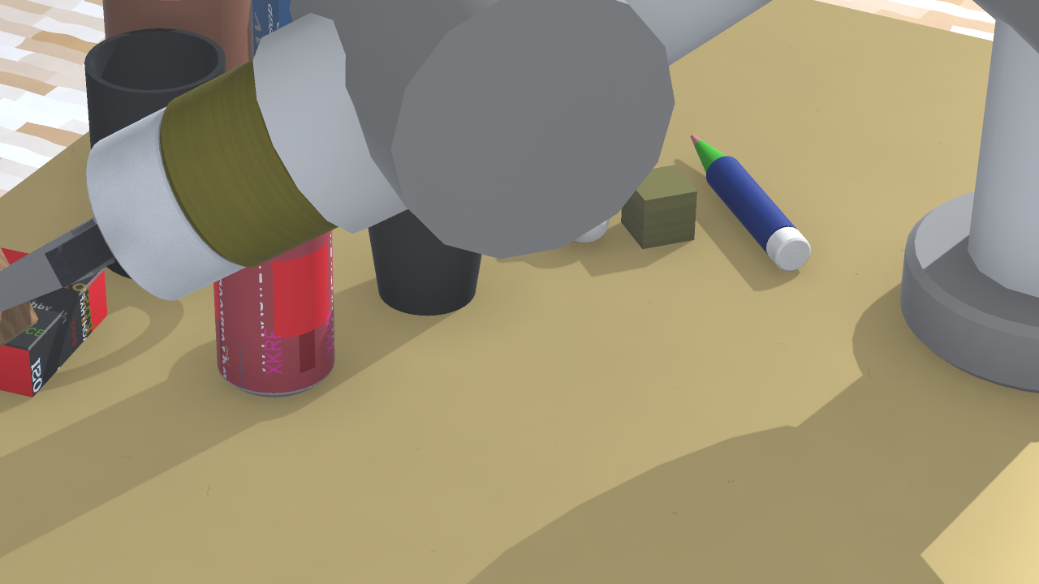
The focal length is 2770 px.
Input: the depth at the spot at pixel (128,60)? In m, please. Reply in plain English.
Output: Seen from the camera, the spot at pixel (128,60) lies at a depth of 1.32 meters.
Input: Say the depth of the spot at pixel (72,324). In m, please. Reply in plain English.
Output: From the viewpoint of this photo, the spot at pixel (72,324) is 1.26 meters away.
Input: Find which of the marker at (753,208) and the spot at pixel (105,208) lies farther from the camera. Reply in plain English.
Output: Measured from the camera, the farther of the marker at (753,208) and the spot at pixel (105,208) is the marker at (753,208).
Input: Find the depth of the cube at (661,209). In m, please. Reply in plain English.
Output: The cube at (661,209) appears at a camera distance of 1.34 meters.
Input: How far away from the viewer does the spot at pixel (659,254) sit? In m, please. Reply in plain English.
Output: The depth of the spot at pixel (659,254) is 1.35 meters.
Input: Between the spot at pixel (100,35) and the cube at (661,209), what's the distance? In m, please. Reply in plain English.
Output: From the spot at pixel (100,35) to the cube at (661,209) it is 1.69 meters.
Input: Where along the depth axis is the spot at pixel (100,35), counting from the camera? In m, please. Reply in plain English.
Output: The spot at pixel (100,35) appears at a camera distance of 2.94 meters.
